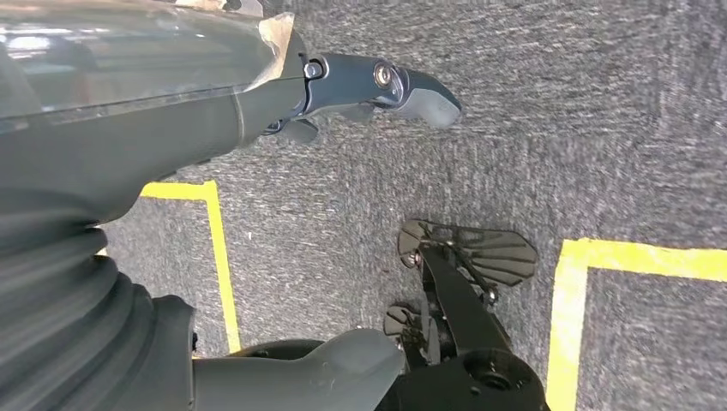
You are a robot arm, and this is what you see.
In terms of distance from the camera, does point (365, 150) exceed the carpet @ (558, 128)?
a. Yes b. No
a
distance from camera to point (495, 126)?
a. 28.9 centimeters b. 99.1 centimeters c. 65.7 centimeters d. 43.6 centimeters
d
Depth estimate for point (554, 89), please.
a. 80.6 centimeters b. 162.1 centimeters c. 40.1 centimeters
c
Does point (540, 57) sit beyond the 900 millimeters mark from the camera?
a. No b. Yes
a
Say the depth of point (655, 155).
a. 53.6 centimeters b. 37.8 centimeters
b
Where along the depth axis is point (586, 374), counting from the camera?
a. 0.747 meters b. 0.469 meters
b
